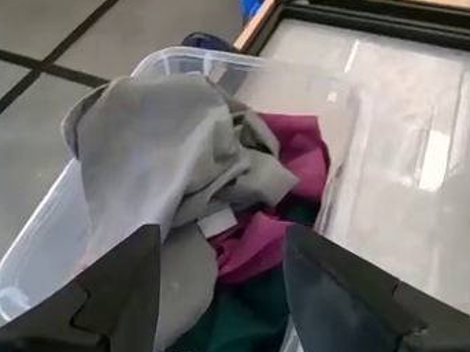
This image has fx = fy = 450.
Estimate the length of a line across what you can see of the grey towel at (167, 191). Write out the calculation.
Real span ≈ 16.1 cm
Opposite edges: (88, 249), (263, 123)
Span in pixels = sqrt((263 - 88)^2 + (249 - 123)^2) = 216 px
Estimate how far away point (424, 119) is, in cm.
50.1
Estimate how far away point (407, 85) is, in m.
0.539
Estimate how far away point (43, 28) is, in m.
2.430
